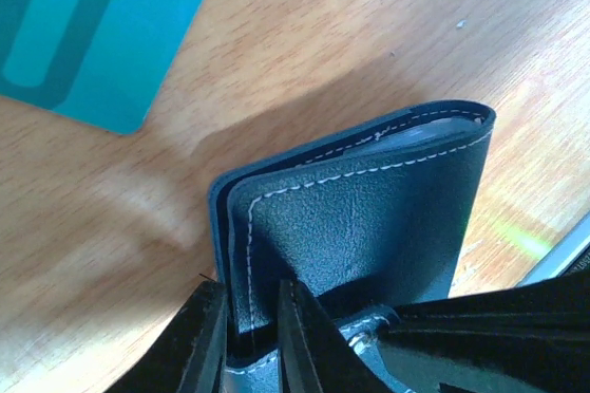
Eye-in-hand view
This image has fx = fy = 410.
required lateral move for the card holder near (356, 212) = right
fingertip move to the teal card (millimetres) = 27 left, then 66 up, then 11 back
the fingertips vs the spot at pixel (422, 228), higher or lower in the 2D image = lower
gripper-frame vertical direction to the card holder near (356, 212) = up
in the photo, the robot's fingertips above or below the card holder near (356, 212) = below
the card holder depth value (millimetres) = 92
